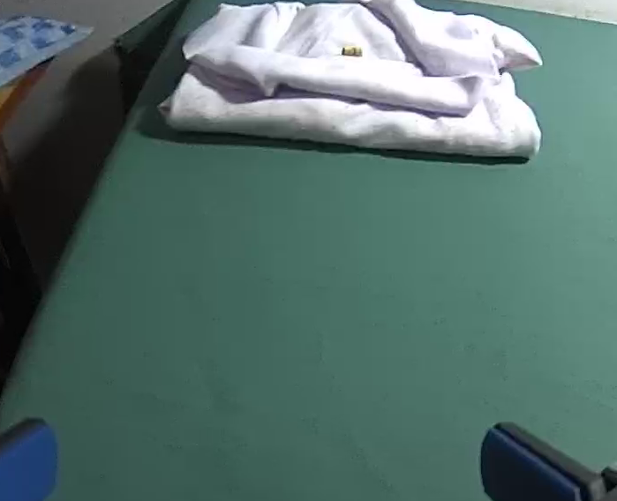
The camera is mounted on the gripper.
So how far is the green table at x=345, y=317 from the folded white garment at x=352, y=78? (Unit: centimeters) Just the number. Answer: 18.4
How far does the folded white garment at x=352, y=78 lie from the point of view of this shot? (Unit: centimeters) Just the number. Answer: 45.1
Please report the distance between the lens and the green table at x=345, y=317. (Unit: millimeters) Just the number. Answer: 357
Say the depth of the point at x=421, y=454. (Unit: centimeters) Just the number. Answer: 30.0
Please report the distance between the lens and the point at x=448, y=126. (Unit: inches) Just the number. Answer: 17.7
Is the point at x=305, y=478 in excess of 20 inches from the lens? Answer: No.
